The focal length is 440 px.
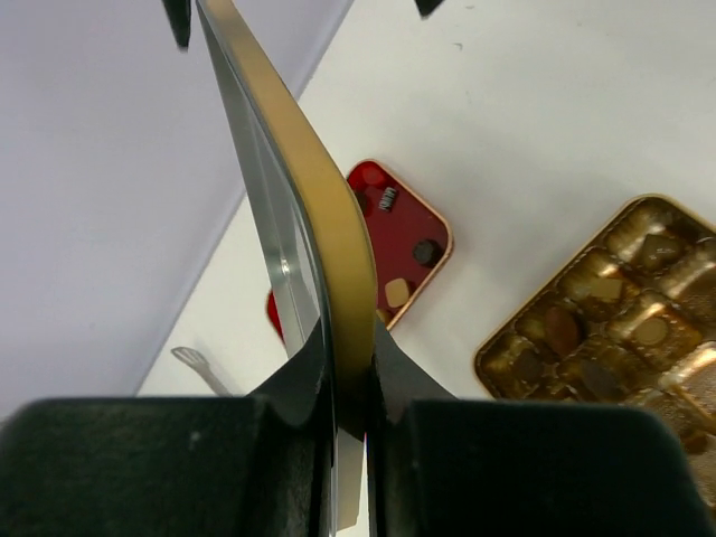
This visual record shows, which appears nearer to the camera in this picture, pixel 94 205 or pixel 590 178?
pixel 590 178

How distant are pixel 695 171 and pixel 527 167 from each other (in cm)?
12.2

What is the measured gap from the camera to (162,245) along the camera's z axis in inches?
26.10

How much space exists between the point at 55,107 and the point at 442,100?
0.43m

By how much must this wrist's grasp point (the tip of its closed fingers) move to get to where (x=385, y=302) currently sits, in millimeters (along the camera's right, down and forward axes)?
(31, 14, 306)

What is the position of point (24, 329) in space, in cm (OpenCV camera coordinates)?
(-47.6, 8.3, 61.7)

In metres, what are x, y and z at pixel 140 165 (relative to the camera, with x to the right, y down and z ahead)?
(-0.288, -0.140, 0.575)

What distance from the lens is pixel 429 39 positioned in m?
0.49

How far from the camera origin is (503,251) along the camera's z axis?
1.287ft

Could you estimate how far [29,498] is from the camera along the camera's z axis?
30 mm

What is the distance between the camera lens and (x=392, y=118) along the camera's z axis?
50.2 cm

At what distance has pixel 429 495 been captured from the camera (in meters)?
0.03

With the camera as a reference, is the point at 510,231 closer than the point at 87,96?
Yes

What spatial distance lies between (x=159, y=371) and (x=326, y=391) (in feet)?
2.45

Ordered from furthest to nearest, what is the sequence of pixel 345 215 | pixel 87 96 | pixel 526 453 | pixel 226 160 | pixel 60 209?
pixel 226 160 > pixel 60 209 > pixel 87 96 > pixel 345 215 > pixel 526 453

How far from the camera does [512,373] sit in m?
0.35

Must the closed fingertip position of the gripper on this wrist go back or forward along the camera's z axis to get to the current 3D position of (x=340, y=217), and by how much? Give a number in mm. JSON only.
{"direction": "back", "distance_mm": 59}

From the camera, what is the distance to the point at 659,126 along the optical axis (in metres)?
0.33

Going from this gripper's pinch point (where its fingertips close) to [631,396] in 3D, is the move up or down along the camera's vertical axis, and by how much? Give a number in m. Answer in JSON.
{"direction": "down", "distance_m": 0.068}

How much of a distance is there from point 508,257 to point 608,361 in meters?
0.12

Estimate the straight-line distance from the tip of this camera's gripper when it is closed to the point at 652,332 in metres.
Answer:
0.25

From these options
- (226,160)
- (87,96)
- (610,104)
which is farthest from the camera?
(226,160)

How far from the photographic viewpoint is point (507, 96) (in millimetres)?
412

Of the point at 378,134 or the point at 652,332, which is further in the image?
the point at 378,134

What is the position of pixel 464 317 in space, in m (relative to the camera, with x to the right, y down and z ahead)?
(0.098, 0.043, 0.406)

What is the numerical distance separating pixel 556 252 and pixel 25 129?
565mm

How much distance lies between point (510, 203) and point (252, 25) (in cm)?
40.1
